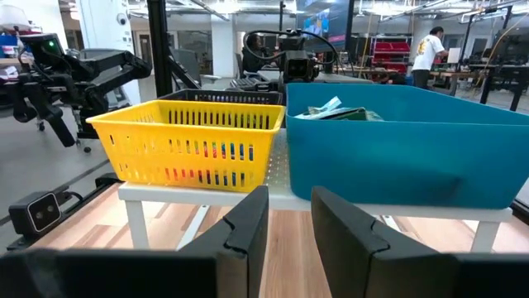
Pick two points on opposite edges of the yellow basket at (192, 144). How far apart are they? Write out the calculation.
Actual span ≈ 13.7 cm
Edge pixels: (101, 141), (269, 149)
Apparent span = √((269 - 101)² + (149 - 141)²) = 168 px
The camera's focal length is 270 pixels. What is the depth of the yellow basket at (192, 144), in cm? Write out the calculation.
Depth = focal length × actual span / apparent span = 270 × 13.7 / 168 = 22.0 cm
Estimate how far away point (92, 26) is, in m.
3.268
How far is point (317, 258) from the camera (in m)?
0.354
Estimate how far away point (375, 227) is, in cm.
6.9
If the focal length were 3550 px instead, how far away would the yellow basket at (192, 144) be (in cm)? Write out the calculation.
Depth = focal length × actual span / apparent span = 3550 × 13.7 / 168 = 289.5 cm
